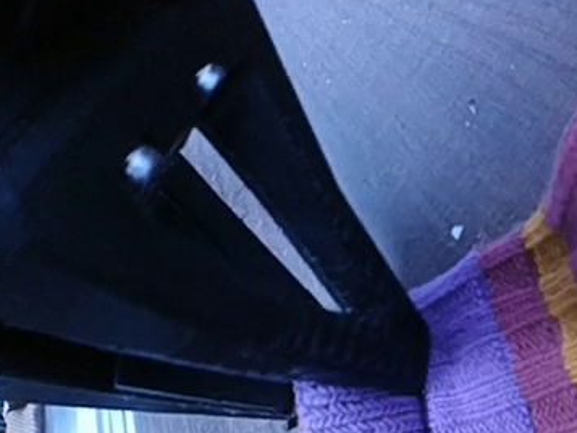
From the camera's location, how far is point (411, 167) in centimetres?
12.4

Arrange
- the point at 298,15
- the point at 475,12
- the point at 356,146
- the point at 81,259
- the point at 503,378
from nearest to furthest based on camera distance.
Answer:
the point at 81,259
the point at 503,378
the point at 475,12
the point at 356,146
the point at 298,15

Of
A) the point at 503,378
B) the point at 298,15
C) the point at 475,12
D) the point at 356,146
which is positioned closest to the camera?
the point at 503,378

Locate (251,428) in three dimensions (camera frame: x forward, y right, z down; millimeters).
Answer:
(159, -13, 64)

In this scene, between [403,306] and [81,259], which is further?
[403,306]

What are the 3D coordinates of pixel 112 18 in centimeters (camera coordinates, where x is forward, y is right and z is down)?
(7.1, -2.5, -2.7)

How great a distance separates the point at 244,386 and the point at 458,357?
3.9 cm

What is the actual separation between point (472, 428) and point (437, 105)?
0.239 ft

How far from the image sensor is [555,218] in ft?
0.226

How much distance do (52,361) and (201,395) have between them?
0.027 m

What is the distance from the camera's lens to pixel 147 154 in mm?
70

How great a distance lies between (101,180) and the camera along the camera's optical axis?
0.199 feet

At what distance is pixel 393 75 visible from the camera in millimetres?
140

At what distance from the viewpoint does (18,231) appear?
5.1 centimetres

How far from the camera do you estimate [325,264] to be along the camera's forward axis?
0.319 ft

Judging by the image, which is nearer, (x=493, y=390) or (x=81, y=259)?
(x=81, y=259)

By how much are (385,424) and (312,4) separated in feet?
0.529

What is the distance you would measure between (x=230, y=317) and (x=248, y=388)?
0.114ft

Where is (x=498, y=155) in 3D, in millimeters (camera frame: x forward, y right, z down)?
(101, 40, -12)

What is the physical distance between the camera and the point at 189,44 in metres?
0.078

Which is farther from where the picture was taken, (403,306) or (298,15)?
(298,15)

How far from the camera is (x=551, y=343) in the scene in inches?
2.92
